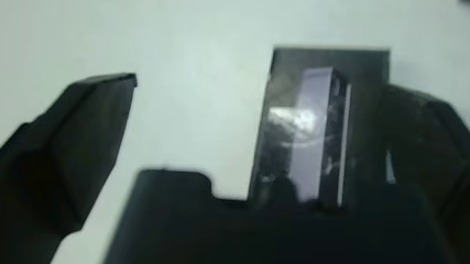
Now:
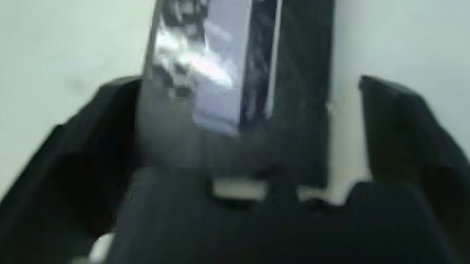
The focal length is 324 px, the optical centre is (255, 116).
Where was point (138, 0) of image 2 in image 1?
[242, 140]
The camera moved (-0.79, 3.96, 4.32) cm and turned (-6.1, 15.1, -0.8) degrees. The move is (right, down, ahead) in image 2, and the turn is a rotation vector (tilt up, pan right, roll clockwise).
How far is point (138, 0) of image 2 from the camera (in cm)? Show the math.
Same point in image 1: (242, 140)
Lens distortion: small
Without the rotation = (242, 140) rotated by (6.1, -15.1, 0.8) degrees = (153, 105)
Shift in y = 105 - 0 = 105 px
Pixels from centre = 105 - 116 = -11 px
Depth = (focal length × move down - pixels from centre × move ahead) / shift = (324 × 3.96 - (-11) × 4.32) / 105 = (1283.04 - (-47.52)) / 105 = 1330.56 / 105 = 12.7 cm
